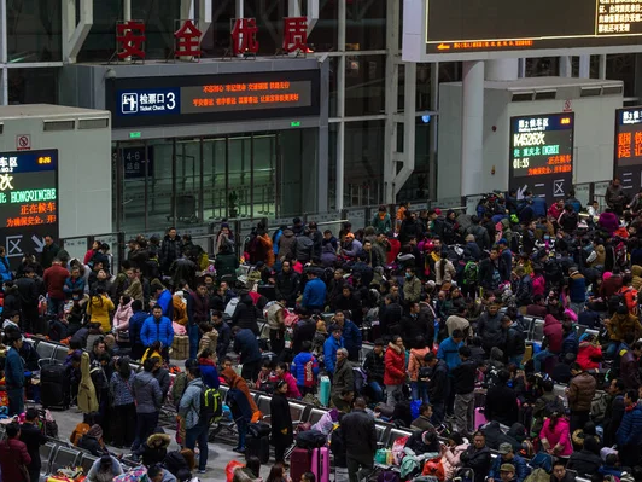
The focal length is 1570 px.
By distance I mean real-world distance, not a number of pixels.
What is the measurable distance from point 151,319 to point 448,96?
19.6 metres

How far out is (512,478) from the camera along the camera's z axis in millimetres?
18488

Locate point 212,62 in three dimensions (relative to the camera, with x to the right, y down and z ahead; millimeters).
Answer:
(-2530, -4184, 36809)

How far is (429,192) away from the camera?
44192 millimetres

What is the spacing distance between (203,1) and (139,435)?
1801 cm

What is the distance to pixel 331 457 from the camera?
69.8 feet

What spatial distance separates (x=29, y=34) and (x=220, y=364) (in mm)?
14553

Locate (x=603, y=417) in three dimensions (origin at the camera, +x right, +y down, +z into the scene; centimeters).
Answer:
(380, 236, 2108)

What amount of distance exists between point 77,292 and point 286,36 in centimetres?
1434

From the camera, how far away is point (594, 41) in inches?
1563

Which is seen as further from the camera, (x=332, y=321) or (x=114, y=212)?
(x=114, y=212)

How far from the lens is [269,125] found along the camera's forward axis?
125ft

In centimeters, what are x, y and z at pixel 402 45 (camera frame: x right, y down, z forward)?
(200, -481, 3866)

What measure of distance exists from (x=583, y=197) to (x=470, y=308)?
1682 centimetres

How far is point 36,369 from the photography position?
2387 cm

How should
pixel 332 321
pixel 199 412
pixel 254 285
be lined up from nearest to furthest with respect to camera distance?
pixel 199 412 → pixel 332 321 → pixel 254 285

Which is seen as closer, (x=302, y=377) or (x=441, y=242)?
(x=302, y=377)

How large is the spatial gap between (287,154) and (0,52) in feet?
26.4

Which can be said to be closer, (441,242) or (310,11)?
(441,242)

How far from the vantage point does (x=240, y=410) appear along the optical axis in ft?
70.5

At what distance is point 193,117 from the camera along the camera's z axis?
36745 millimetres

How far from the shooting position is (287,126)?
38593 mm

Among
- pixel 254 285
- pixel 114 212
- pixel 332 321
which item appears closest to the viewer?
pixel 332 321
